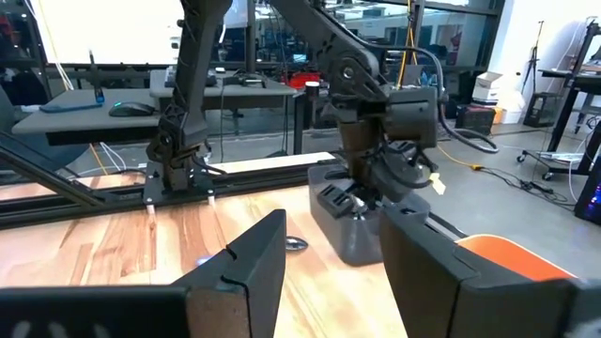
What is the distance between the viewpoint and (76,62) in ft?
7.836

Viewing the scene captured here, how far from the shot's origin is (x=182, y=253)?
446 millimetres

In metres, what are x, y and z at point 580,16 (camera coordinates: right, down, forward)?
(3.970, -2.209, 4.377)

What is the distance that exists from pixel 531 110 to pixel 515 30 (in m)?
1.265

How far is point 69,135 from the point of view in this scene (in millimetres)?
813

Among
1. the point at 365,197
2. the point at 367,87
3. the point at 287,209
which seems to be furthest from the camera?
the point at 287,209

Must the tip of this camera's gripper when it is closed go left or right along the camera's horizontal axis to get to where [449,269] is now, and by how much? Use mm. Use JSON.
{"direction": "right", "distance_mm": 20}

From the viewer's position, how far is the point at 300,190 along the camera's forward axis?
65.5 centimetres

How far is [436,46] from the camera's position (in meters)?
4.523

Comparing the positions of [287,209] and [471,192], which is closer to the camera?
[287,209]

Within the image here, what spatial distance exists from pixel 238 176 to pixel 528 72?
18.282ft

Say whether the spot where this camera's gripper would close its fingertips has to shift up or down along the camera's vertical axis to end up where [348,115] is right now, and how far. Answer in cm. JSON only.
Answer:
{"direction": "up", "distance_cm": 8.9}

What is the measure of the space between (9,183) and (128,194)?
26.3 centimetres

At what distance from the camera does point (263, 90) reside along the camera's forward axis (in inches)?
39.84

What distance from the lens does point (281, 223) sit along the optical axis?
0.294ft

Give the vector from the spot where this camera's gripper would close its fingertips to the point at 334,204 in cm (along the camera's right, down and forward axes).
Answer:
(3.2, 3.3, 33.8)

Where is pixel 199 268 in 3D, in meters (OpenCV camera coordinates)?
(-0.022, 0.021, 0.064)

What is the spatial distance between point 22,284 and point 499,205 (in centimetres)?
281.2

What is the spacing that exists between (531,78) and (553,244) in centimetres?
382.4

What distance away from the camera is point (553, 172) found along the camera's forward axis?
2.924m

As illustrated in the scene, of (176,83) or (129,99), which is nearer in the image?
(176,83)

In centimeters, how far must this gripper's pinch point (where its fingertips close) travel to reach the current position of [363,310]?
30.4

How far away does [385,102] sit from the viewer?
38.6 centimetres

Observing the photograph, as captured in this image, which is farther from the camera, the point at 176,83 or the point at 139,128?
the point at 139,128

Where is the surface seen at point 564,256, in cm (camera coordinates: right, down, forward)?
(158.6, 53.8, 185.0)

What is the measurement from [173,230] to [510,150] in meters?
4.246

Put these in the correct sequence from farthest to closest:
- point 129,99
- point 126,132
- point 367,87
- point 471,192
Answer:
point 471,192, point 129,99, point 126,132, point 367,87
